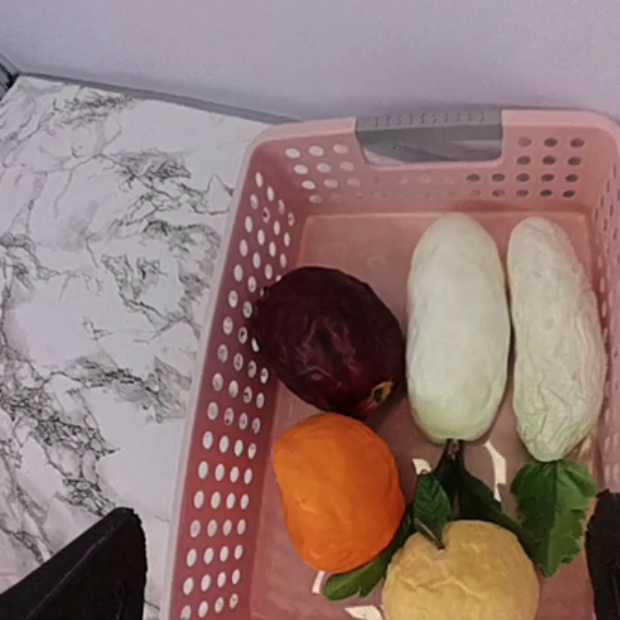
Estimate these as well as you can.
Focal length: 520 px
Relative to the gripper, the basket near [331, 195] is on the left.
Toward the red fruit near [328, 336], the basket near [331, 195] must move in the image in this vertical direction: down.
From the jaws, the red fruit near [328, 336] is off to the left as seen in the photo.
